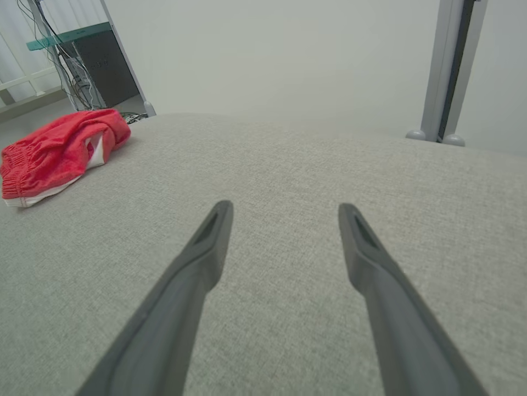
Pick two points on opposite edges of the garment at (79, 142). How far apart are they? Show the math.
Real size: about 15.6 cm
Opposite edges: (1, 187), (124, 118)
Apparent size = sqrt((124 - 1)^2 + (187 - 118)^2) = 141 px
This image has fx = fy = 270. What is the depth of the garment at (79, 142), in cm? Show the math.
Distance from the camera = focal length * real size / apparent size = 270 * 15.6 / 141 = 29.9 cm
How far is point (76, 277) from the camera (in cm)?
19.5
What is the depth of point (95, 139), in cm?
32.6
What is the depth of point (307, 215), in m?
0.212
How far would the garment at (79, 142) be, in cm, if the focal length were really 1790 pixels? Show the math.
Distance from the camera = focal length * real size / apparent size = 1790 * 15.6 / 141 = 198.0 cm
